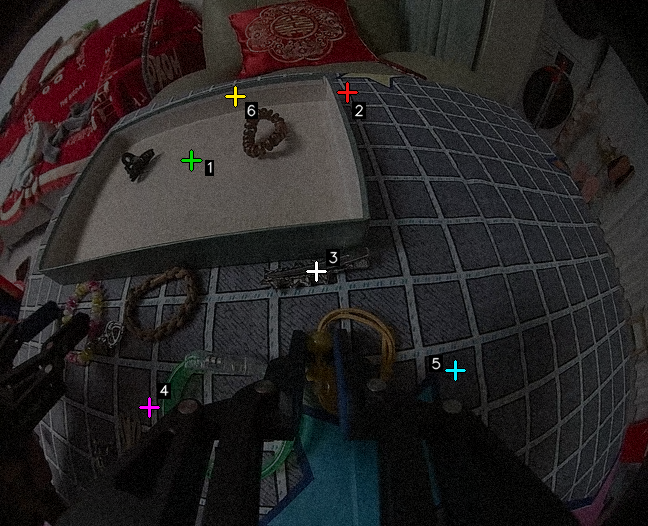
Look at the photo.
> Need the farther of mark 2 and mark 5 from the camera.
mark 2
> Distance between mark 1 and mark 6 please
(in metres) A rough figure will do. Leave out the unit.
0.10
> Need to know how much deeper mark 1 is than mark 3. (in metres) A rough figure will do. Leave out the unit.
0.05
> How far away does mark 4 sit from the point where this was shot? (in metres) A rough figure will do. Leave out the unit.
0.11
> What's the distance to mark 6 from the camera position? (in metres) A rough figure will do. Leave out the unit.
0.21
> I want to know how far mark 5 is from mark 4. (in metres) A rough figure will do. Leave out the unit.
0.18
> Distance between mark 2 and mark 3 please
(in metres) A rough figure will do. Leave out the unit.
0.25
